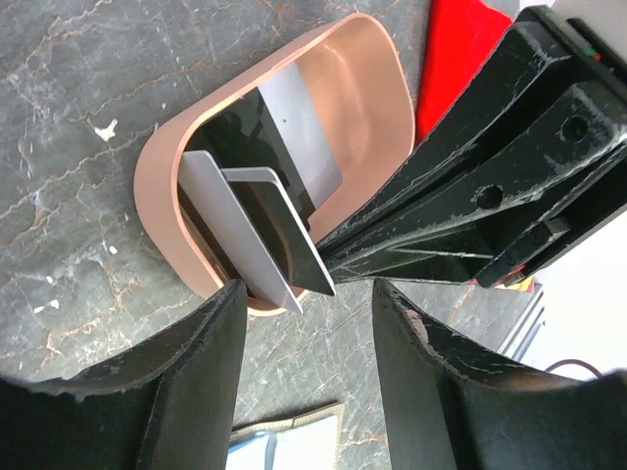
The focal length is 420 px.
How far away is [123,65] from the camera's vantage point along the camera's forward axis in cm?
18.7

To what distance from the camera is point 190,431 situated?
0.259 feet

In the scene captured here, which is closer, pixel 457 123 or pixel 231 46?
pixel 457 123

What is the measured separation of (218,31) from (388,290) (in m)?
0.173

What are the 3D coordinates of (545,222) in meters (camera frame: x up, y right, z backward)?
(0.005, 0.088, -0.161)

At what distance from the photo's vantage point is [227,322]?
4.41 inches

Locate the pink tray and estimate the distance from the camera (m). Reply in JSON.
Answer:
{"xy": [161, 211], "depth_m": 0.170}

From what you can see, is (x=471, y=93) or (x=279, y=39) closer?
(x=471, y=93)

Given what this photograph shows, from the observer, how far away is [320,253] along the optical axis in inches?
6.91

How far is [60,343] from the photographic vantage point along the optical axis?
0.173 m

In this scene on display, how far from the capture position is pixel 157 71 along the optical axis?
19.9cm

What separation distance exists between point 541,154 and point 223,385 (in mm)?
118

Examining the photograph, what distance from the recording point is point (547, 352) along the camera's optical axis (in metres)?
0.755

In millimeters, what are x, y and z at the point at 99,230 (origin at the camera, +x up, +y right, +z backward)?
(2, -93, -183)

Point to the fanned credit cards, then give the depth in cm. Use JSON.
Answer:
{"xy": [236, 230], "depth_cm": 17.7}

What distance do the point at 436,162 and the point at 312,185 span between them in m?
0.125

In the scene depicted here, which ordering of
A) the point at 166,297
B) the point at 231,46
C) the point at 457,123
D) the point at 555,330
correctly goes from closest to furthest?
the point at 457,123 < the point at 166,297 < the point at 231,46 < the point at 555,330

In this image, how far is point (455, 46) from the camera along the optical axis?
1.297 feet

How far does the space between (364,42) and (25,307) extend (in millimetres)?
233
